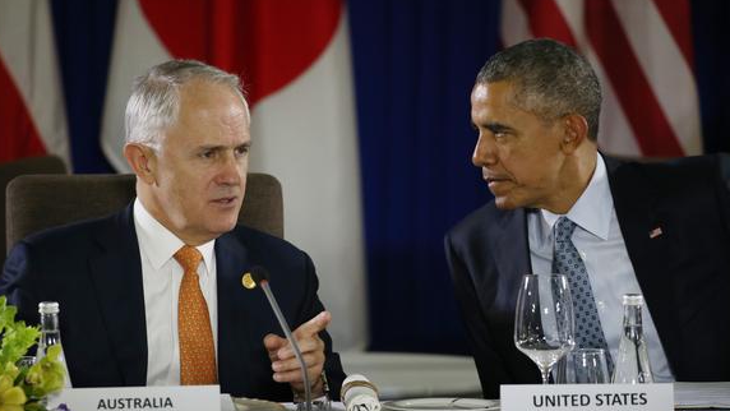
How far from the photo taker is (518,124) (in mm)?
6759

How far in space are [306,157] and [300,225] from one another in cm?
26

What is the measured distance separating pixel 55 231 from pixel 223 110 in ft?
1.66

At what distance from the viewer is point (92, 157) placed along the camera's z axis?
31.6 ft

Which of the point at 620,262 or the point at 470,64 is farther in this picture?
the point at 470,64

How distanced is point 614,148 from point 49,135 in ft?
7.00

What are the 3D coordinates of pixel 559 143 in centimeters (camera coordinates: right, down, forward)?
(52, -16, 682)

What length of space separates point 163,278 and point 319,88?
12.1ft

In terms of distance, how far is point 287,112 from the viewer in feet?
32.1

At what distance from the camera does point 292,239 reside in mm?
9906

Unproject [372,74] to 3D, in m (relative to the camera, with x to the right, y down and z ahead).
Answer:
(0.03, -0.50, 9.84)

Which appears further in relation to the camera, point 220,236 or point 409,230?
point 409,230

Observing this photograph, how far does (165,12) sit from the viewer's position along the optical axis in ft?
31.5

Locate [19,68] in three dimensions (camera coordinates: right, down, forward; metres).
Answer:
(-1.27, -0.50, 9.45)

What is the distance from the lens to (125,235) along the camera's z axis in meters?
6.21

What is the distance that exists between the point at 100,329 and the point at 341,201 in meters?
4.01

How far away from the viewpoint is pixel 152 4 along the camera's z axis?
9561 millimetres

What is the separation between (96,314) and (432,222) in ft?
13.4

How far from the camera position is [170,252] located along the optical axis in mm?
6206

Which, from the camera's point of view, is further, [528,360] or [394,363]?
[394,363]

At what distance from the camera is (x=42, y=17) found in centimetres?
950
